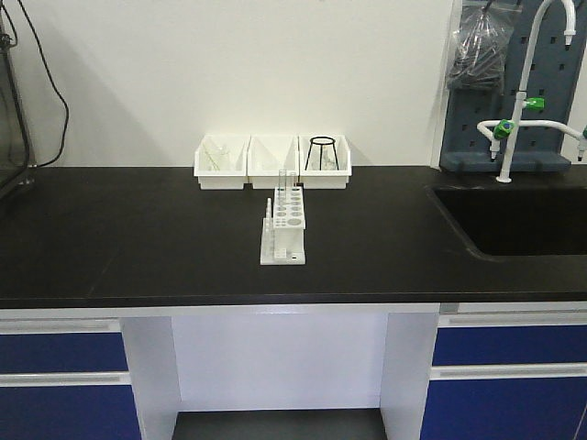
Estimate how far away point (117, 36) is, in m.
1.404
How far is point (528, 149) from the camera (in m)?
1.524
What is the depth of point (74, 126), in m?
1.517
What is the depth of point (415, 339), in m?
1.142
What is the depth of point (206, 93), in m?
1.460
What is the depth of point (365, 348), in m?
1.449
